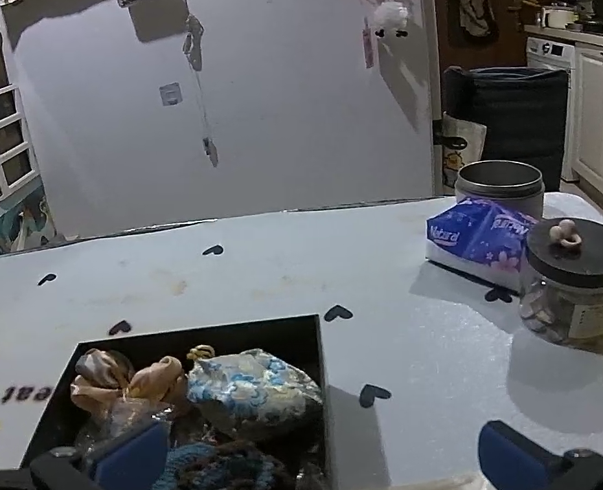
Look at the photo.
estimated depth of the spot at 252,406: 0.276 m
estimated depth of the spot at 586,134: 2.289 m
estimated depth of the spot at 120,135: 1.302 m
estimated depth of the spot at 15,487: 0.069 m
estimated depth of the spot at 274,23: 1.146 m
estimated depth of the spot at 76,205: 1.400 m
